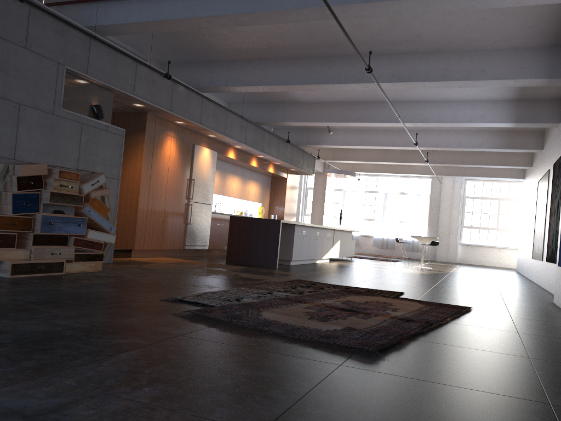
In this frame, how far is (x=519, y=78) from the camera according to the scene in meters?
7.70

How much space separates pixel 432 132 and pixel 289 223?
5.66 metres

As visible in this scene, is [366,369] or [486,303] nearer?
[366,369]

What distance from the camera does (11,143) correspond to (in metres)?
5.94

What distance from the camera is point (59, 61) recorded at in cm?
651

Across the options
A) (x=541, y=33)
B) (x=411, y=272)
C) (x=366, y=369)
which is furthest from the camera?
(x=411, y=272)

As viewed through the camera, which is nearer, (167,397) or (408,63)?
(167,397)

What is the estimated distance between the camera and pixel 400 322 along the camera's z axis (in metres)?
4.33

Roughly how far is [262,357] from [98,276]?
3.83 meters

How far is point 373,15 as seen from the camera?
592 centimetres

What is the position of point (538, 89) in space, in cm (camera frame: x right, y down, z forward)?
(468, -260, 958)

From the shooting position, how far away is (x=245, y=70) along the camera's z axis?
30.8ft

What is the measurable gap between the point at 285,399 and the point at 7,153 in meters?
5.37

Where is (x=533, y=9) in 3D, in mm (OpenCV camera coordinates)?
(3088, -2807, 6442)

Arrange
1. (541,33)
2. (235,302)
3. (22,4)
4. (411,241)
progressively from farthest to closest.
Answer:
1. (411,241)
2. (541,33)
3. (22,4)
4. (235,302)

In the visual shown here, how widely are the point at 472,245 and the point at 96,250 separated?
18.2 metres

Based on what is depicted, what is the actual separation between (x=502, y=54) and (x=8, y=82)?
7.11m

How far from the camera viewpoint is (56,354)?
2.55 metres

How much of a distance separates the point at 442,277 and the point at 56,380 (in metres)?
10.1

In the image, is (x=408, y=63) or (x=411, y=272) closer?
(x=408, y=63)

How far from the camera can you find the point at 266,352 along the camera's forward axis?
2.98 m

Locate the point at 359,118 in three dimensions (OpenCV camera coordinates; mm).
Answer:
(1390, -2437, 11547)

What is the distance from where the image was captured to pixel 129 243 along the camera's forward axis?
8970 millimetres
